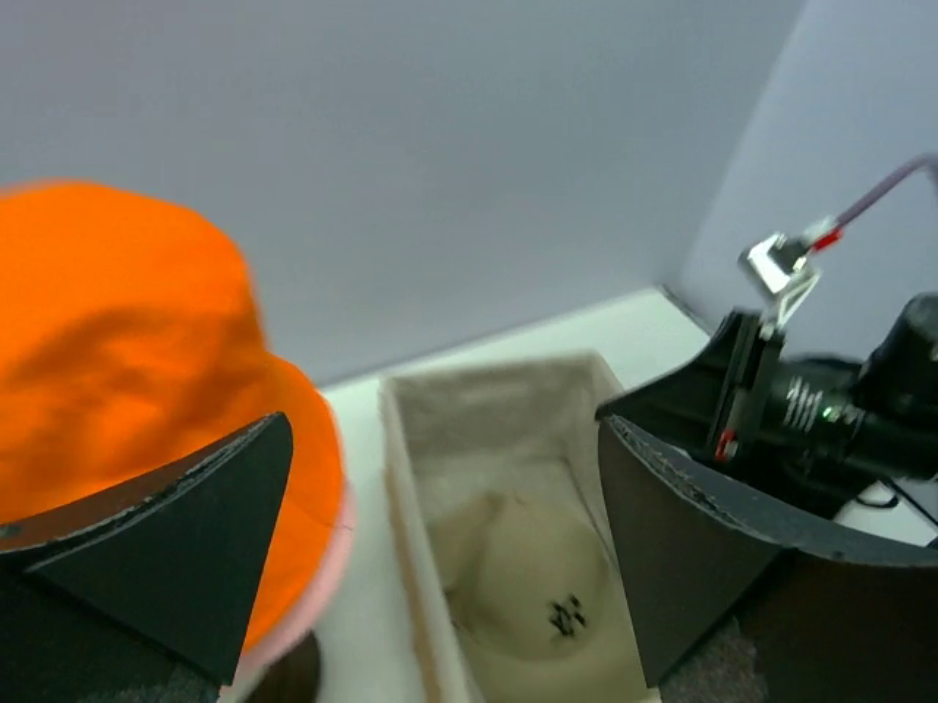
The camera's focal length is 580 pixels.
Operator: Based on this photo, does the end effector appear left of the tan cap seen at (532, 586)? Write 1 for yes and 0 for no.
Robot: 1
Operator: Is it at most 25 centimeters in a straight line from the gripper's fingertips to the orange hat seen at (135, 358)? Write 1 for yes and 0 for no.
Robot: 1
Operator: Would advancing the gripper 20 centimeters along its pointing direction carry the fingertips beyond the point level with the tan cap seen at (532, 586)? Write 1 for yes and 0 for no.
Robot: 1
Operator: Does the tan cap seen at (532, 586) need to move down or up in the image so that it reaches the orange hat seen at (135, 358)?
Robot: up
